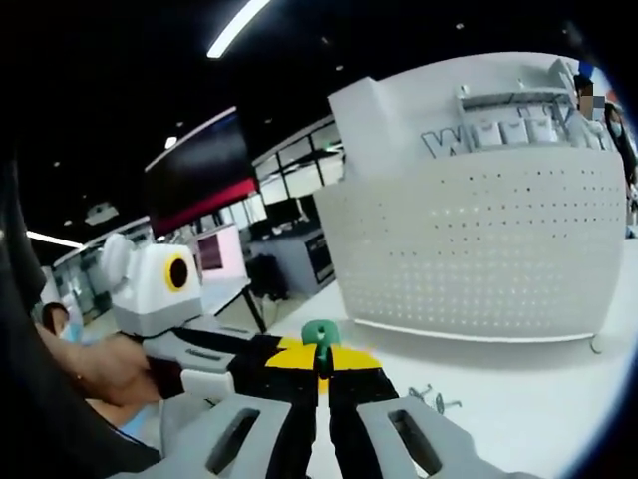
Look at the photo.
* **depth to the point at 361,253:** 46.9 centimetres
* **the pegboard at pixel 478,249 range from camera:** 29.3 centimetres
* **estimated 3D distance, the pegboard at pixel 478,249 to the point at 229,374:** 38.3 centimetres
* **closest between the point at 481,335 and the point at 156,345:** The point at 156,345
* **measured depth of the point at 351,372:** 7.8 centimetres
* **lens-to-point at 392,243 distance:** 40.8 centimetres
* **the point at 229,374 range from camera:** 9.3 centimetres
* **the point at 361,253–the point at 392,243 distance:** 8.3 centimetres
